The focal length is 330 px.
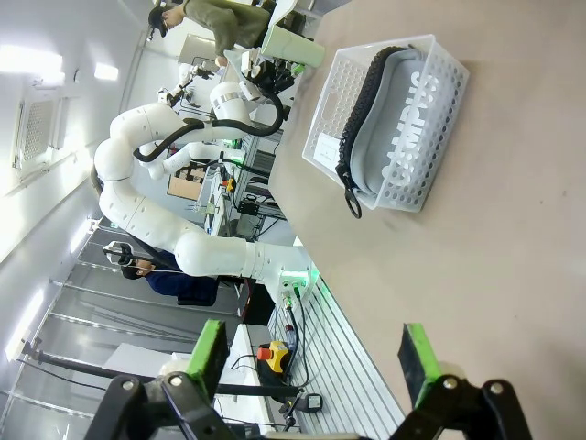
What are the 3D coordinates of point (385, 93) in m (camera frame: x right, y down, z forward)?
(0.116, -0.162, 0.361)

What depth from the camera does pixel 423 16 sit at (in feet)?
1.436

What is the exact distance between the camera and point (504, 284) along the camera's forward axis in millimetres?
273

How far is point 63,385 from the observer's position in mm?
2318

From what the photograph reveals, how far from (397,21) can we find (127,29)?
5.274m

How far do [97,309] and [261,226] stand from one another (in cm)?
228.3

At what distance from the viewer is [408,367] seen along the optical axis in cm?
11.2

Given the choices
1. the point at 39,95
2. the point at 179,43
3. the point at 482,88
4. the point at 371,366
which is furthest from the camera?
the point at 179,43

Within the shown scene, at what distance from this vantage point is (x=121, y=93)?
4599 millimetres

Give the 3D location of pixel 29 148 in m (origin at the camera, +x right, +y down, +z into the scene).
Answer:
(-2.708, -0.854, 2.691)

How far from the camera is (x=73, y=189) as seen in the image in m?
3.812

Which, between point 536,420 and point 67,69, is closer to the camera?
point 536,420

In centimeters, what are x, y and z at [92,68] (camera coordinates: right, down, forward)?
(-258.9, -214.1, 352.4)

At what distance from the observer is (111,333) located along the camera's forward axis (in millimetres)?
3200

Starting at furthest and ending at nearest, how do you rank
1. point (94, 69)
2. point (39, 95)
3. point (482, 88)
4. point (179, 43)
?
point (179, 43) → point (94, 69) → point (39, 95) → point (482, 88)

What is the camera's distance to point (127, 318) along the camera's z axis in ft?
11.271

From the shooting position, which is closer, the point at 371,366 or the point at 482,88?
the point at 482,88

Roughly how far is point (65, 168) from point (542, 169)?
14.804 feet

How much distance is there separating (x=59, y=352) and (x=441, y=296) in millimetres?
3697

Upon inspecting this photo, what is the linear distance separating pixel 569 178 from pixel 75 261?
486.0 cm

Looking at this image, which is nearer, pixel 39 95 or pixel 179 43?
pixel 39 95

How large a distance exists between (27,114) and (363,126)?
3.617m

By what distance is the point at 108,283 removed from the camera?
3.742 m
